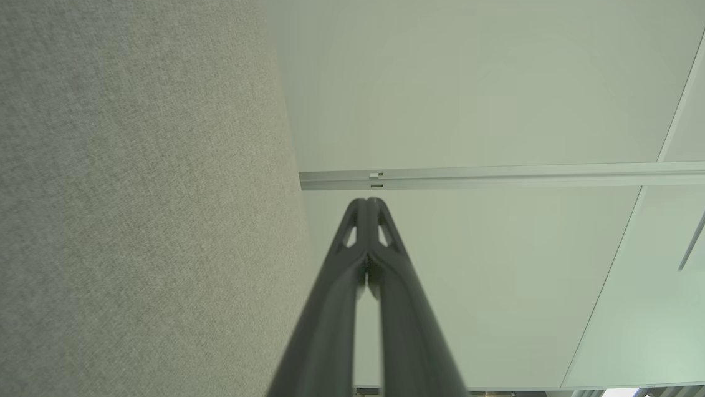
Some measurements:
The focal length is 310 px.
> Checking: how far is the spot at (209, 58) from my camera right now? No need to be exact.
Its depth is about 25 cm.
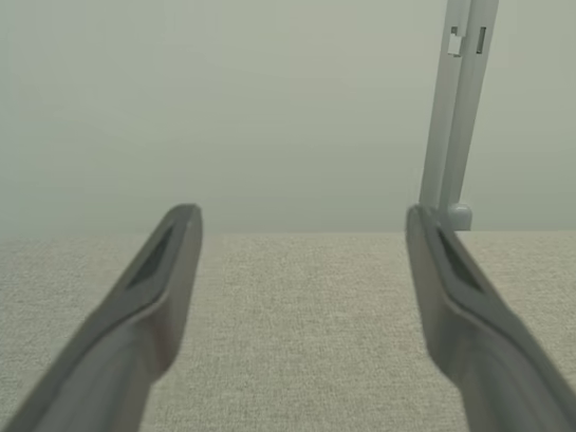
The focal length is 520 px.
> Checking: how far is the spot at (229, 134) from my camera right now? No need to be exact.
Its depth is about 70 cm.
